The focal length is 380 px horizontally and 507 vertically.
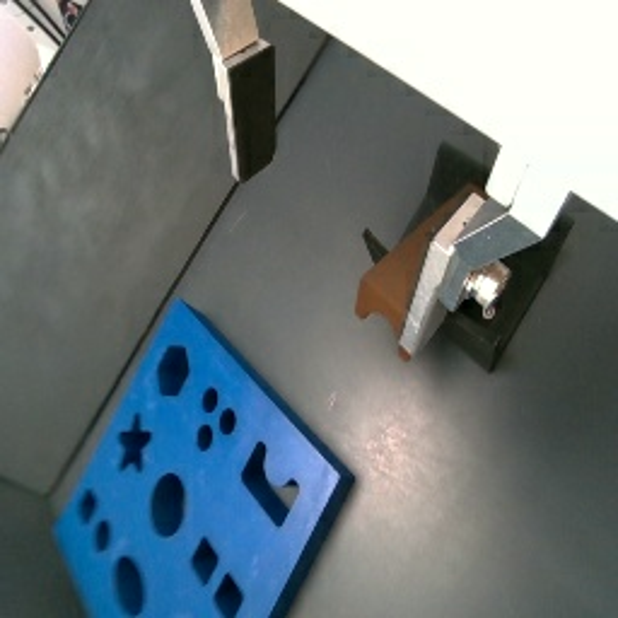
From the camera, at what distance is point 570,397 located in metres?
0.294

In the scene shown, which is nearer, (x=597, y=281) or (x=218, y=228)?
(x=597, y=281)

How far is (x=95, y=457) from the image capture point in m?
0.401

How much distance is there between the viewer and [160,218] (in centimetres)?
45.6

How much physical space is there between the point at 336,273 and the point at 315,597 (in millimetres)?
231

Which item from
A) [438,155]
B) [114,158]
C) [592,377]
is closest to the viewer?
[592,377]

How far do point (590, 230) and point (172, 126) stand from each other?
0.430m

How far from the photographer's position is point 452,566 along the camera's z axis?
0.299 metres

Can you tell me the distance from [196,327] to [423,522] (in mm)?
253

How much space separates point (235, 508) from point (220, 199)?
0.277m

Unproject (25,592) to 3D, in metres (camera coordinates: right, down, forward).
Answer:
(-0.289, 0.221, 0.393)

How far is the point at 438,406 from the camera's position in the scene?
0.330 metres

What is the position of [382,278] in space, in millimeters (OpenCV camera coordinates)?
(55, -17, 256)

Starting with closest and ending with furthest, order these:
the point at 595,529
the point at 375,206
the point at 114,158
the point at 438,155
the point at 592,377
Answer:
the point at 595,529, the point at 592,377, the point at 438,155, the point at 375,206, the point at 114,158

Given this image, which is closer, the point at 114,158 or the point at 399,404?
the point at 399,404

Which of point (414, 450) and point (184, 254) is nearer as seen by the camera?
point (414, 450)

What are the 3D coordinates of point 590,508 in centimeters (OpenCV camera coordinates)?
(21.1, 10.8, 27.4)

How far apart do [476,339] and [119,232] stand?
0.394 meters

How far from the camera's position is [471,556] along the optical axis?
295mm

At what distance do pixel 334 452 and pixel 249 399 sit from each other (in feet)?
0.289

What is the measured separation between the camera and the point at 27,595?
0.394m

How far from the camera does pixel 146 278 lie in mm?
464

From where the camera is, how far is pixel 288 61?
0.462 meters
